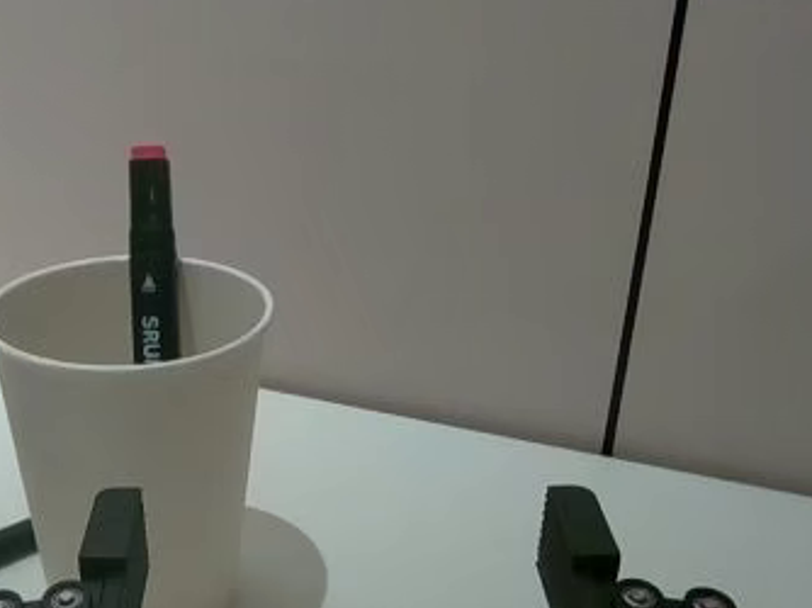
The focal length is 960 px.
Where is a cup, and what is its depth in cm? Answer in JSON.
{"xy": [98, 419], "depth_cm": 26.0}
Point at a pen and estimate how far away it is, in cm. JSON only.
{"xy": [6, 545], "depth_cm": 35.5}
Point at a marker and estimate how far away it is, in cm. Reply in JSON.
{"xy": [151, 241], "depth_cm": 31.4}
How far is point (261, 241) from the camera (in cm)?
45.7
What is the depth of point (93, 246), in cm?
49.4
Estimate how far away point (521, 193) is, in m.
0.403
